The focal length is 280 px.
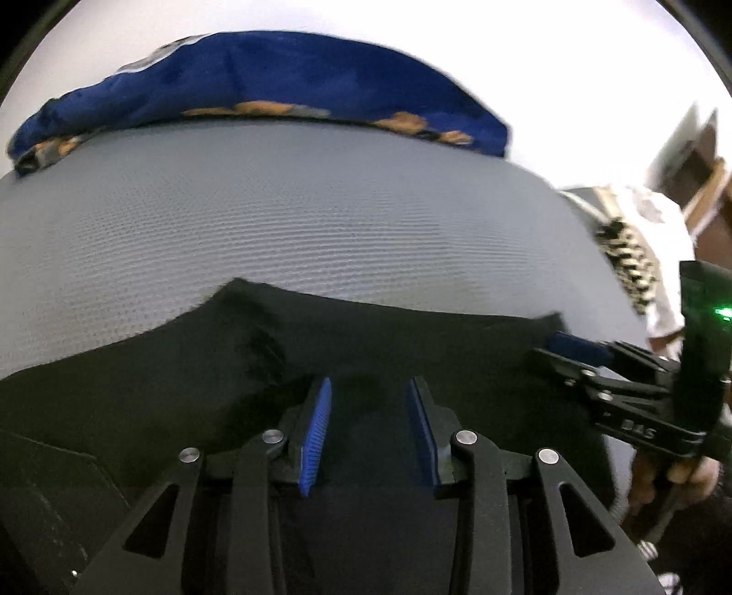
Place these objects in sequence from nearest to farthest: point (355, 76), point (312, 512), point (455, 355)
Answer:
point (312, 512), point (455, 355), point (355, 76)

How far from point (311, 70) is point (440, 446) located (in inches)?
13.71

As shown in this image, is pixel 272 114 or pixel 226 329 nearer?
pixel 226 329

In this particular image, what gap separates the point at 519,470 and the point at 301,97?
0.36 m

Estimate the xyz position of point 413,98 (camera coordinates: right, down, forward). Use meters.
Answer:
(0.061, -0.275, 0.287)

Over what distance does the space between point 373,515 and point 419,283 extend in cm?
15.4

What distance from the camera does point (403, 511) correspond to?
0.371ft

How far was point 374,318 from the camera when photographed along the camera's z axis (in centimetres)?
16.3

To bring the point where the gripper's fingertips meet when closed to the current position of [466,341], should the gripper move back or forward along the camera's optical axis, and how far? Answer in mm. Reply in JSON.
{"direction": "forward", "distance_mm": 46}

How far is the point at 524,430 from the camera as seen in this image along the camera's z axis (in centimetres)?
15.5

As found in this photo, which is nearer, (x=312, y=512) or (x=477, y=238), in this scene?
(x=312, y=512)

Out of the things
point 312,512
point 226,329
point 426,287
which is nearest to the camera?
point 312,512

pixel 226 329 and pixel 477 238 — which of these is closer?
pixel 226 329

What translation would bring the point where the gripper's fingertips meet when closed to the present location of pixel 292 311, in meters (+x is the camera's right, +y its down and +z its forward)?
(-0.039, -0.034, 0.015)

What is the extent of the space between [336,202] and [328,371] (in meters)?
0.14

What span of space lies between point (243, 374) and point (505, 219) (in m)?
0.33

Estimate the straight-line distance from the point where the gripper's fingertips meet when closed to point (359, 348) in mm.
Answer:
25

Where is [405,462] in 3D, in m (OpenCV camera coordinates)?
(0.020, 0.077, 0.128)

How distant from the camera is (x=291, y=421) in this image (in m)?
0.09

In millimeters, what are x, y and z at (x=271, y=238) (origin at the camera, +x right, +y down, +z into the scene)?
(-65, -49, 181)

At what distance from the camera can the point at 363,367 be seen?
0.481ft

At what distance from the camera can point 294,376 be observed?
133 mm

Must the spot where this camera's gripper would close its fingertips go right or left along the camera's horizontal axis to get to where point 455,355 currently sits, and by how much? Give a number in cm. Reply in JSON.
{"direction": "right", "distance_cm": 5.6}

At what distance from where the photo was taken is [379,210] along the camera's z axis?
23.1cm

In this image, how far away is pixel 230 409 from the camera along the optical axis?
0.11 m

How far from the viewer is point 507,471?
0.210ft
